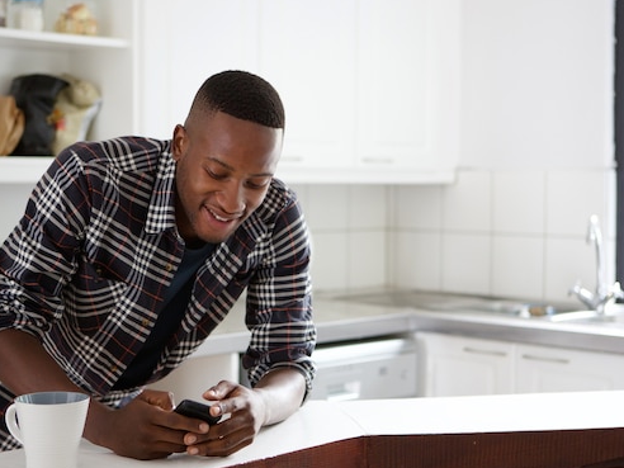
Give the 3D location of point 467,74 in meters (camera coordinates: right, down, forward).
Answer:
(0.58, -0.59, 4.00)

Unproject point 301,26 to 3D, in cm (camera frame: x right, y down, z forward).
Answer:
(-3, -67, 347)

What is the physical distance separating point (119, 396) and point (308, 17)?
6.50ft

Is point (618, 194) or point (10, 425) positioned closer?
point (10, 425)

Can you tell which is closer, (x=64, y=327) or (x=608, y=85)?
(x=64, y=327)

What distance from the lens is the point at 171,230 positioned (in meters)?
1.66

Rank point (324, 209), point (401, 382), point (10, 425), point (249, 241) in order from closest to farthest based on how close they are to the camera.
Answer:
point (10, 425) → point (249, 241) → point (401, 382) → point (324, 209)

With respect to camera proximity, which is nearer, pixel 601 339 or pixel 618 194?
pixel 601 339

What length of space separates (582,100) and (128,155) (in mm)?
2339

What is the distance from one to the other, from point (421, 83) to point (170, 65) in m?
1.11

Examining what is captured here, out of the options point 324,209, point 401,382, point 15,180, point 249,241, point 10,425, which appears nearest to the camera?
point 10,425

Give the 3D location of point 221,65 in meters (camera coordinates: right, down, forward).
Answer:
(-0.27, -0.51, 3.25)

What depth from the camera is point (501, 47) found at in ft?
12.8

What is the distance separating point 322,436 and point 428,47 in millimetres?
2684

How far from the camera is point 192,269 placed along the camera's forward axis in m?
1.74

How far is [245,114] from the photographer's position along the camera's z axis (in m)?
1.49

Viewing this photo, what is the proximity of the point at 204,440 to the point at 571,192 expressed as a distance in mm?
2621

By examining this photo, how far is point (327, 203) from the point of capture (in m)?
4.07

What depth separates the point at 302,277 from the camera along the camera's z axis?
1.76 metres

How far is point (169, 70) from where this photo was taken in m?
3.11

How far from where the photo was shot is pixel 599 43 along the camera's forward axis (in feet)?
11.9

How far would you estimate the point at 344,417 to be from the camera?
152cm

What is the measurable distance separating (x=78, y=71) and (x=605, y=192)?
177 cm
